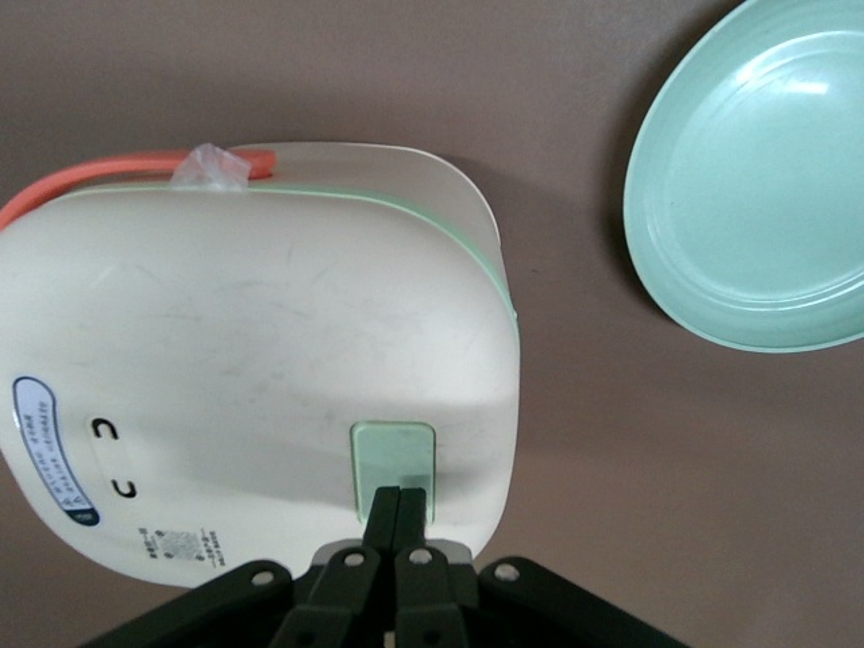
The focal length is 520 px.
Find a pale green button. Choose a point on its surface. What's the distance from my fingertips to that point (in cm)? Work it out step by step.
Where the fingertips would meet: at (405, 503), depth ≈ 15.5 cm
Pale green button: at (393, 459), depth ≈ 16.2 cm
Forward = object depth - fingertip depth = 16.2 - 15.5 = 0.7 cm
Right of the fingertips ≈ -0.4 cm
Down from the fingertips ≈ -1.1 cm
Total distance = √(forward² + right² + down²) = √(0.7² + (-0.4)² + (-1.1)²) = 1.4 cm
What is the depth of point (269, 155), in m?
0.17
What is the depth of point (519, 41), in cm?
26.6
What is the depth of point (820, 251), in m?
0.29
